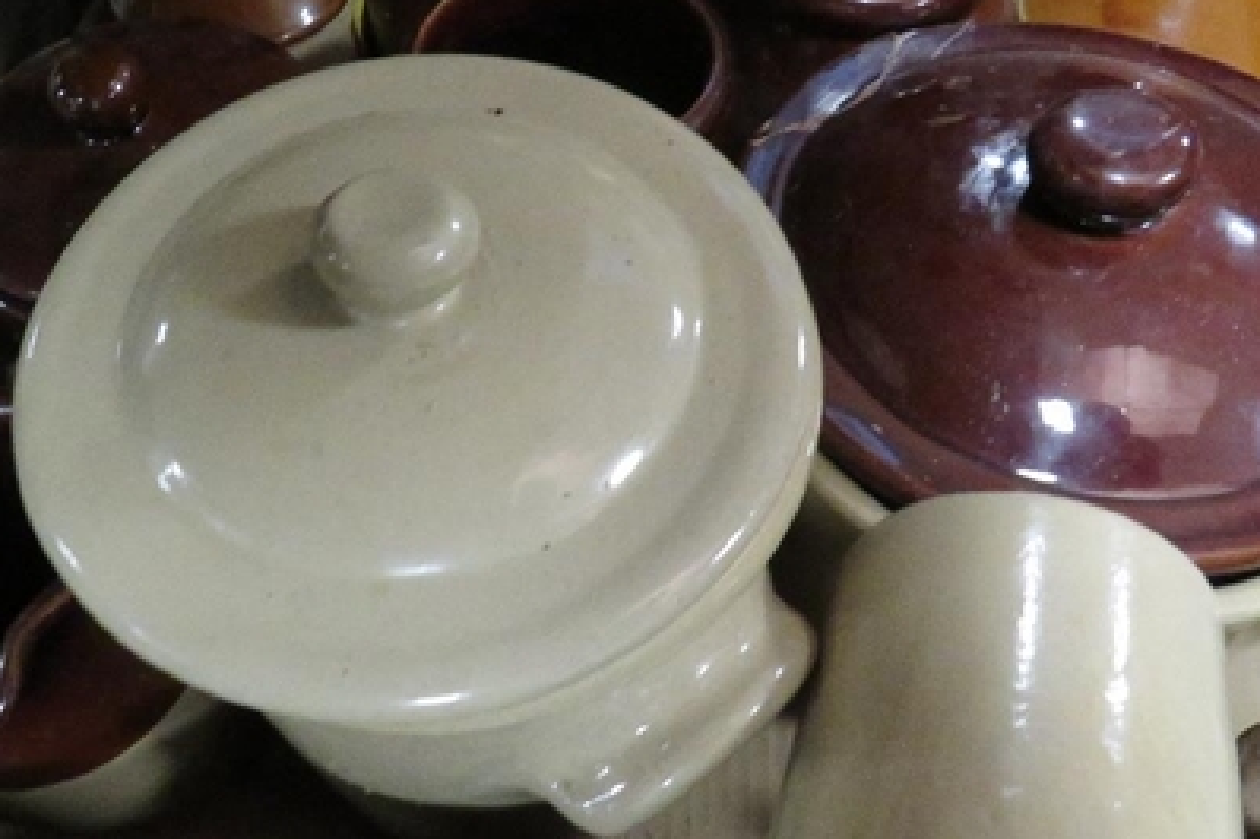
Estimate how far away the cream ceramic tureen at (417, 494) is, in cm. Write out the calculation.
Opposite edges: (11, 443), (818, 443)
Actual size ~ 23.8 cm
Size in pixels = 818 - 11 = 807 px
Focal length ~ 1300 px
Distance from the camera = focal length * actual size / size in pixels = 1300 * 23.8 / 807 = 38.3 cm
